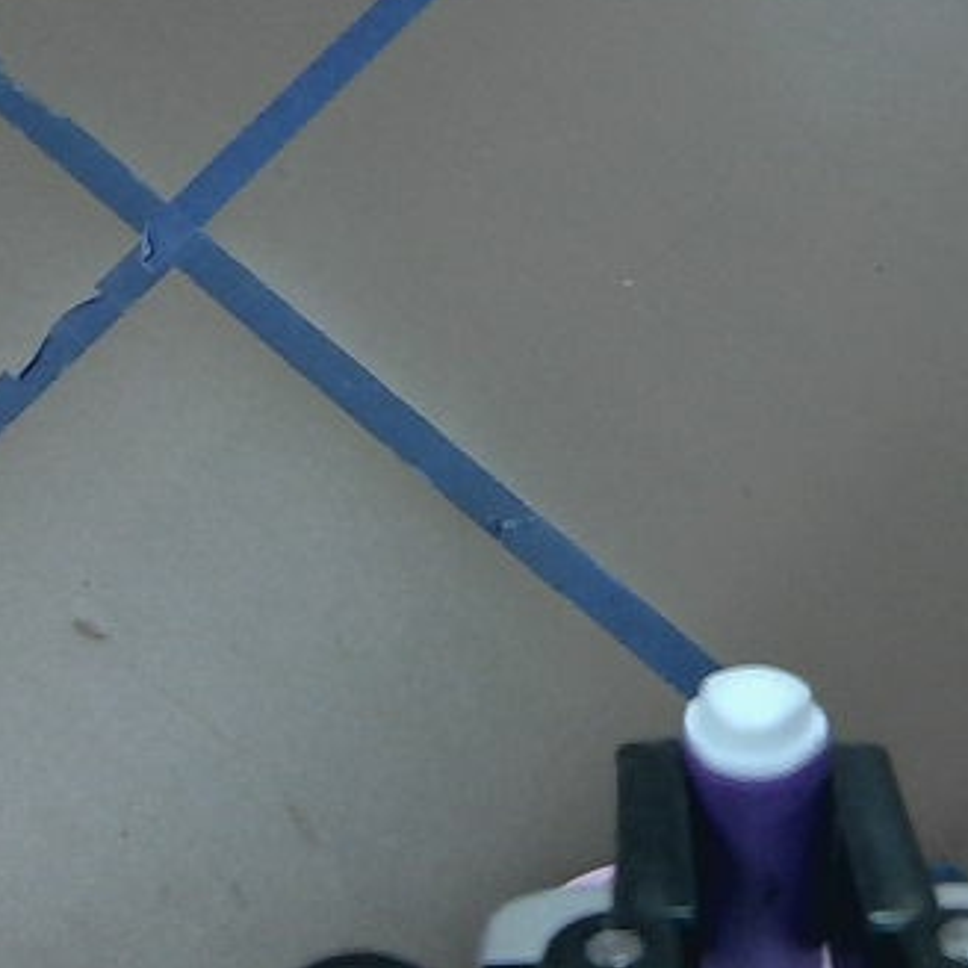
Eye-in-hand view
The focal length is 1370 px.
tool-frame up/down offset to the purple pen: up 2 cm
distance from camera to the purple pen: 14 cm
